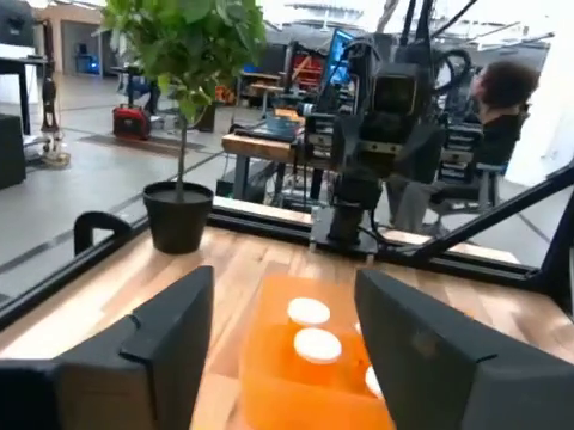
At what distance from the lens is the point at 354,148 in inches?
18.26

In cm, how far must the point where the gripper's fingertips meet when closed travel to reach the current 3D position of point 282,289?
38.4

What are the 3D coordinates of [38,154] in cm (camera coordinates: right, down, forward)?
(-243.8, -59.5, 360.4)

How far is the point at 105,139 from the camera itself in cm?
494.4

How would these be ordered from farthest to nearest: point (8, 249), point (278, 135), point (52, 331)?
point (8, 249) > point (278, 135) > point (52, 331)

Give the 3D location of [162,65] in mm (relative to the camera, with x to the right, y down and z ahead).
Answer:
(-186, -223, 563)

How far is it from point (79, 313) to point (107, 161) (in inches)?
159.38

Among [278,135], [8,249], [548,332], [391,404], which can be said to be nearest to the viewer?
[391,404]

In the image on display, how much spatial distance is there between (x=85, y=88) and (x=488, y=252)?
19.930ft

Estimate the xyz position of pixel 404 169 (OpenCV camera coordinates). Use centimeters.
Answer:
(12.6, -5.0, 42.8)

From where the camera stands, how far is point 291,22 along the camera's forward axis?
4161 mm

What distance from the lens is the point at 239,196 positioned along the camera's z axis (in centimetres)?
194.1

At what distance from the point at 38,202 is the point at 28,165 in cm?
100.5

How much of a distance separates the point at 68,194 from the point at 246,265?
2.984 meters

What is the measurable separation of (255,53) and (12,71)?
400.0cm

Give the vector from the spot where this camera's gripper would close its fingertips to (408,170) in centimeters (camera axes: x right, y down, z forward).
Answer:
(12.8, -6.8, 31.7)

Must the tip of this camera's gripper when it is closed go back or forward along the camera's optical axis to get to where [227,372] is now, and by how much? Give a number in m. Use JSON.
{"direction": "forward", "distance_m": 0.314}

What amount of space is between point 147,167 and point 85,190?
3.216 ft

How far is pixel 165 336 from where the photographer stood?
2.53 inches

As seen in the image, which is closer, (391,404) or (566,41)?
(391,404)

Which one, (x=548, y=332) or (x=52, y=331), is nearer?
(x=52, y=331)

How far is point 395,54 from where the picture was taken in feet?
1.635

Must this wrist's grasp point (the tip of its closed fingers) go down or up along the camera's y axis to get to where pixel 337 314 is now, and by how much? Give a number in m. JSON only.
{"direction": "down", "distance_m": 0.101}

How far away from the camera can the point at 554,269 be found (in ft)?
2.308

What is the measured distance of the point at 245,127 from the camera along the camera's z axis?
81.14 inches

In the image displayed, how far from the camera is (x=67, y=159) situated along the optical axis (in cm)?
373.6

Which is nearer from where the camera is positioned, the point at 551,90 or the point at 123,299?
the point at 123,299
